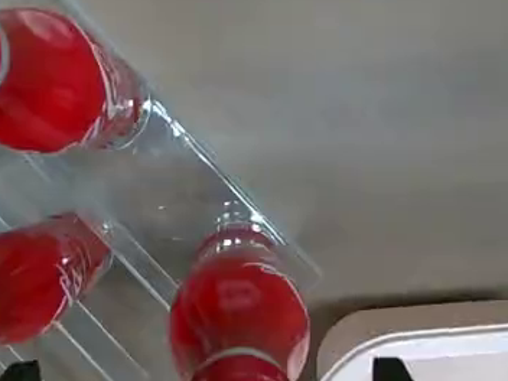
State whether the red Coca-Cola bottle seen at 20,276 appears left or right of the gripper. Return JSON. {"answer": "left"}
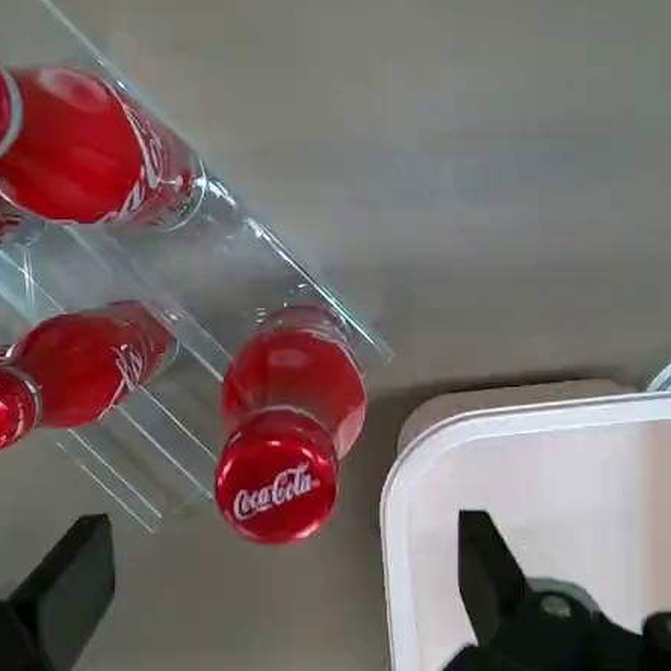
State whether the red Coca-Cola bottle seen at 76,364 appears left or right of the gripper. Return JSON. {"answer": "left"}
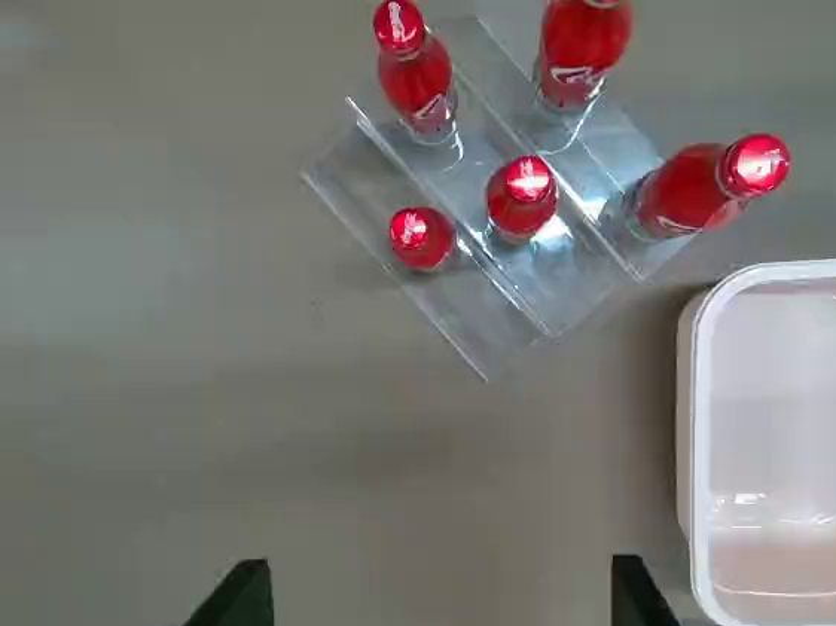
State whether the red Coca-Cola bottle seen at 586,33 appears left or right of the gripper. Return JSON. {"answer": "right"}
